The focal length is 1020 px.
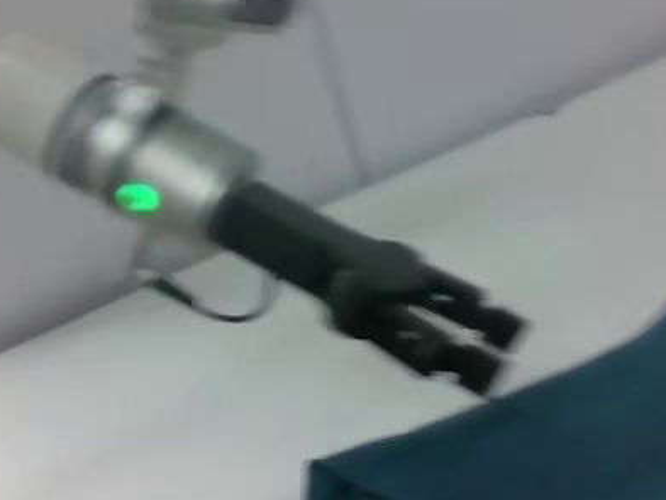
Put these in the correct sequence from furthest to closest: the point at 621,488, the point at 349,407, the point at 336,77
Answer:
the point at 336,77 → the point at 349,407 → the point at 621,488

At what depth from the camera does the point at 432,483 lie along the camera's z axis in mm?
512

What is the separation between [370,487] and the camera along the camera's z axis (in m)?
0.52

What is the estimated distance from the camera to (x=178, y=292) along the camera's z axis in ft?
2.62

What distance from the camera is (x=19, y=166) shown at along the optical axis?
2.466 feet

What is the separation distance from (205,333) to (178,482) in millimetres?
167

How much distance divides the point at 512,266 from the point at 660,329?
0.13 meters

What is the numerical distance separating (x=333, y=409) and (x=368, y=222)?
0.744 feet

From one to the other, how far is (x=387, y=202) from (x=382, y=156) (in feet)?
0.13

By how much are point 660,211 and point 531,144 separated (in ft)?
0.54

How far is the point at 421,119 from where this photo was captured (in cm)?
81.9

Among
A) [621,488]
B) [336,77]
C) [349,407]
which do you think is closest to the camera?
[621,488]

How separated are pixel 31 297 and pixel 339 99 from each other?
28.7 cm

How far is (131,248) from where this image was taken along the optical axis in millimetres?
806

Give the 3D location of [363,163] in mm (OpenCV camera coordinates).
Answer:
(24, -69, 823)

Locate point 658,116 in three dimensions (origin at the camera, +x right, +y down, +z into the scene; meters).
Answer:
(0.241, -0.099, 0.774)

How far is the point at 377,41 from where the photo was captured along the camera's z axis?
30.72 inches

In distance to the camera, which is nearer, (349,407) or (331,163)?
(349,407)

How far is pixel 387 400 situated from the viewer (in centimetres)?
58.9

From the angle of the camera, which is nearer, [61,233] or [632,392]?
[632,392]

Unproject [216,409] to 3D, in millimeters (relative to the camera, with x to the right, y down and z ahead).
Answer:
(-74, 101, 644)

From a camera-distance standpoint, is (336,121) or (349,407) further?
(336,121)

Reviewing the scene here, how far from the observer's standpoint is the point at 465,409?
555 millimetres
